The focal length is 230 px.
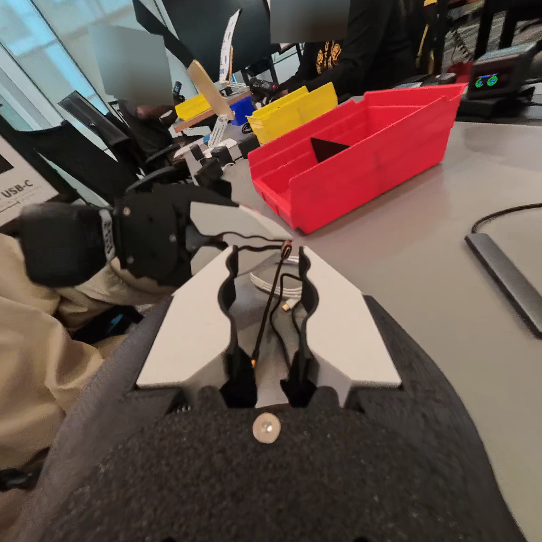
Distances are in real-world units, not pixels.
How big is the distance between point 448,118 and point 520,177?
0.13 metres

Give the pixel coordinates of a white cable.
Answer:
[290,292]

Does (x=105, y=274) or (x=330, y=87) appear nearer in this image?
(x=105, y=274)

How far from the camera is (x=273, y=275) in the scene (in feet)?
1.10

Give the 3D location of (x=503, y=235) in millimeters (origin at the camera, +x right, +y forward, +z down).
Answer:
(255, 249, -38)

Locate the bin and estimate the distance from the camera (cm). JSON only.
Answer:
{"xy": [352, 176], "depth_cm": 33.1}

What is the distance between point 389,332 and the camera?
0.08m

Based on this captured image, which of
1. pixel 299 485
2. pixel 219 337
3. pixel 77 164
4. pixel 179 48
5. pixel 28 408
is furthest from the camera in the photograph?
pixel 77 164

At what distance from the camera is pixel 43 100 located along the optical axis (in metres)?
3.57

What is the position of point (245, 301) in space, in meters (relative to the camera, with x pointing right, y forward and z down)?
(-0.035, 0.319, 0.042)

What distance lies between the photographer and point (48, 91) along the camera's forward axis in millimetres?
3564

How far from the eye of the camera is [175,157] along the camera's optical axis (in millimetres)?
1488

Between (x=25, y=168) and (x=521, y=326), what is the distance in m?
0.76

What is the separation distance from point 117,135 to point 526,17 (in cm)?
318.8

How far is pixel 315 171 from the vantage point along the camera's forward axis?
304mm

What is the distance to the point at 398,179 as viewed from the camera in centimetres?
37.0

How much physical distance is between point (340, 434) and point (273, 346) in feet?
0.70

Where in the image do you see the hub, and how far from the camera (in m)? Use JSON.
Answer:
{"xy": [504, 272], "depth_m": 0.212}

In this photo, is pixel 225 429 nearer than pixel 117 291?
Yes

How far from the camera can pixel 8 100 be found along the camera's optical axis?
3.31 m
